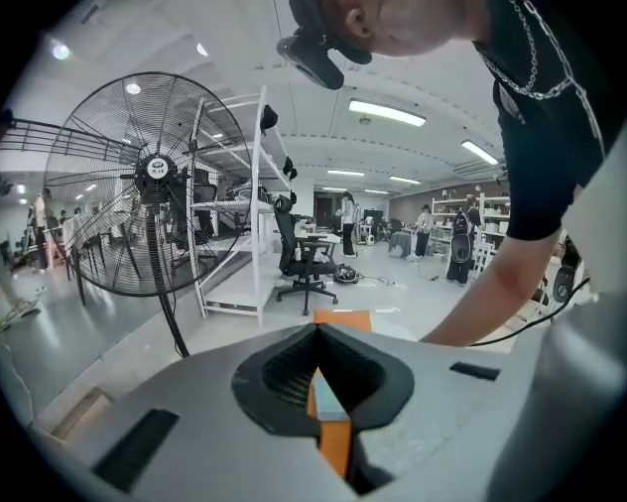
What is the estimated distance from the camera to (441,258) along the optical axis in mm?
3857

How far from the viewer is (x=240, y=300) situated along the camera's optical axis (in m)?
1.30

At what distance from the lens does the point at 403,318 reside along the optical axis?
1.35 meters

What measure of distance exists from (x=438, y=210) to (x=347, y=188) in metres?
3.55

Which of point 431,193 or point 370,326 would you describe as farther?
point 431,193

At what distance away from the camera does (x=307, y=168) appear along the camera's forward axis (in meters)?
4.96

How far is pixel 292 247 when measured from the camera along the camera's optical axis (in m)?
1.57

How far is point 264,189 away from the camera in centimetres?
145.2

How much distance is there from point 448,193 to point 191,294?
6871 mm

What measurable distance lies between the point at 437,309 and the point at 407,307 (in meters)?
0.41

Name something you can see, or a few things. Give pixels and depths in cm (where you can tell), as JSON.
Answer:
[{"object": "white shelf", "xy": [257, 206], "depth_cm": 105.6}, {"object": "office chair", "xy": [304, 259]}, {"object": "large fan", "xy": [155, 178]}]

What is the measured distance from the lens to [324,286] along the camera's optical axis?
2.06 metres

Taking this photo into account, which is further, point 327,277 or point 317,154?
point 317,154

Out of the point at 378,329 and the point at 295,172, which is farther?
the point at 295,172

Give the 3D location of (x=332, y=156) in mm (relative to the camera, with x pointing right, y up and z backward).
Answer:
(585, 2918, -4120)

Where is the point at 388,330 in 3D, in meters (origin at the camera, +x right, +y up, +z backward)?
(0.691, -0.742, -1.196)

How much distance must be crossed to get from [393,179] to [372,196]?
1.02m

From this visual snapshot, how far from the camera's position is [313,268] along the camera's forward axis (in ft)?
4.89
